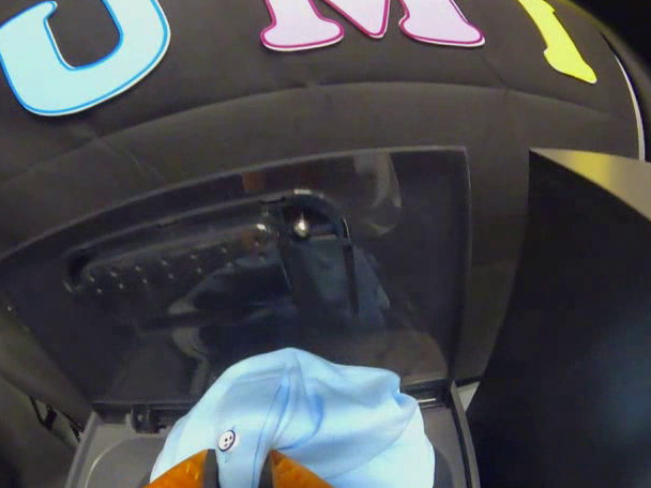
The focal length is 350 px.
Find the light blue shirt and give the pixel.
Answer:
(318, 429)

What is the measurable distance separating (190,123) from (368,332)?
0.403m

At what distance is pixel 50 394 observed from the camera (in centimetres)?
67.8

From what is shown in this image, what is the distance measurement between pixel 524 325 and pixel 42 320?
1.230ft

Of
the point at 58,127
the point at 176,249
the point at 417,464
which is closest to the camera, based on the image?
the point at 417,464

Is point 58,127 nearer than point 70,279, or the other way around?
point 70,279

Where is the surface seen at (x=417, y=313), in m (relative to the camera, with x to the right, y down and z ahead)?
(0.066, 0.052, 0.239)

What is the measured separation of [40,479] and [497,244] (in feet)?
4.903

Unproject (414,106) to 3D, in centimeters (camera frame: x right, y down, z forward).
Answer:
(14.3, -23.9, 47.8)

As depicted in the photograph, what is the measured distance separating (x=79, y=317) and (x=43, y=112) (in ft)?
1.425

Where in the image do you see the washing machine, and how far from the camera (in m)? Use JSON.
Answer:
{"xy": [104, 461], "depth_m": 0.218}

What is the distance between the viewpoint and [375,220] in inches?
8.08

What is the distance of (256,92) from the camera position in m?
0.446

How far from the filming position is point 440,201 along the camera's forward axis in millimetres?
202

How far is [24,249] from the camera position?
0.590 feet

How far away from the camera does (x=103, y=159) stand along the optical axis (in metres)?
0.445

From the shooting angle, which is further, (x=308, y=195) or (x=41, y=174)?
(x=41, y=174)

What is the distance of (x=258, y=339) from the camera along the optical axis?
9.18 inches

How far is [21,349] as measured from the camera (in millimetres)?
596
